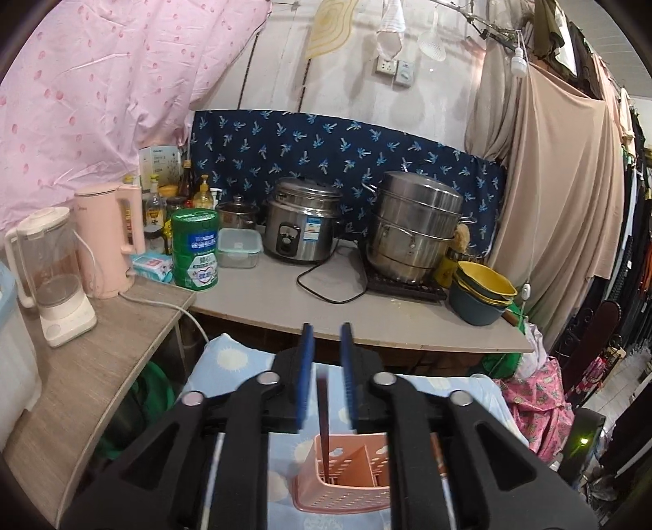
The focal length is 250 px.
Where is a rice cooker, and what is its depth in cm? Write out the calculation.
Position in the image: (300, 220)
Opposite edges: (294, 262), (308, 180)
Apparent span = sqrt((308 - 294)^2 + (262 - 180)^2) = 83 px
Physical span: about 26.5 cm
Depth = focal length * physical span / apparent span = 250 * 26.5 / 83 = 79.8 cm
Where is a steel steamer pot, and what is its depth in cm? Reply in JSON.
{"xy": [410, 228], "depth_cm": 68.2}
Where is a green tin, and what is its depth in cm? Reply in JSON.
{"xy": [195, 248], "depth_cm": 52.5}
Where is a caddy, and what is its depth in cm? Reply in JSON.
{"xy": [346, 468], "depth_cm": 23.0}
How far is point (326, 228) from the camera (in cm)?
80.1
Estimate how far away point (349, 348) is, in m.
0.10
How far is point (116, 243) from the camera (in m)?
0.40
